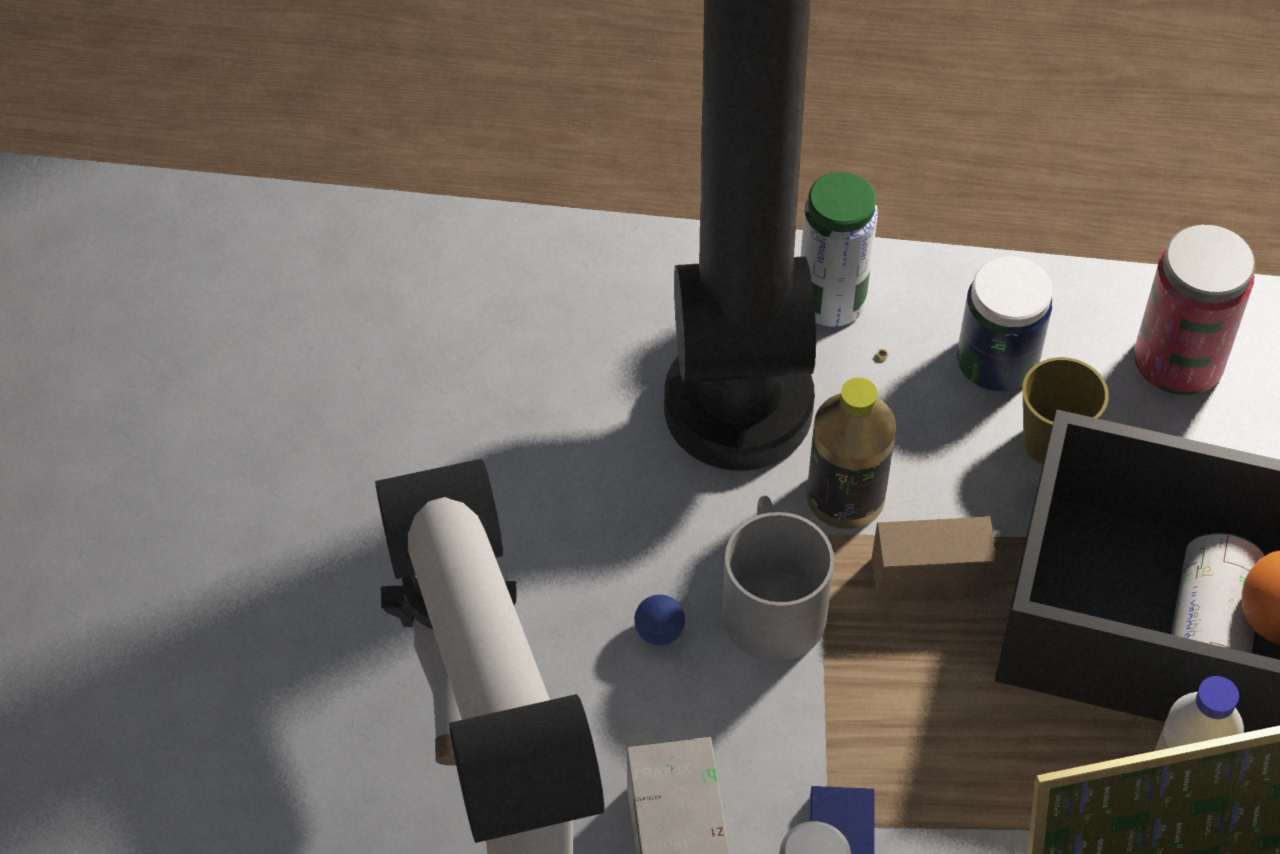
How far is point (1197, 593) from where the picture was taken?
203.3 cm

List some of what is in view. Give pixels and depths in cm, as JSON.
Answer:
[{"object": "ball", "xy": [659, 619], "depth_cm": 204.5}]

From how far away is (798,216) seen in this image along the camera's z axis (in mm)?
3331

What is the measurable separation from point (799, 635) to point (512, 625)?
0.524 m

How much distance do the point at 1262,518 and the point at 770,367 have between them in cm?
43.8

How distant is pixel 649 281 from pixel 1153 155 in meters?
1.324

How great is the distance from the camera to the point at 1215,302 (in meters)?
2.104

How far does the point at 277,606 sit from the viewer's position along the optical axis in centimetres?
209.8

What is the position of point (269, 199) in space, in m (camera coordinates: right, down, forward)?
(-0.353, -0.217, 2.347)

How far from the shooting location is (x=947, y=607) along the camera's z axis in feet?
6.881

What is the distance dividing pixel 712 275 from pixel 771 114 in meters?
0.197

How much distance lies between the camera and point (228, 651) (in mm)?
2073

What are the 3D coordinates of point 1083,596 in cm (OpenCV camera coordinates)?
(37.8, 14.4, 210.0)

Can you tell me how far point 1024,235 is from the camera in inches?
130.44

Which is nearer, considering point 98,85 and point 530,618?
point 530,618

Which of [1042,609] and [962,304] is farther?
[962,304]

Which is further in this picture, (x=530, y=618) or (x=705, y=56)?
(x=530, y=618)

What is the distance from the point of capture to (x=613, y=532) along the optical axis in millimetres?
2139
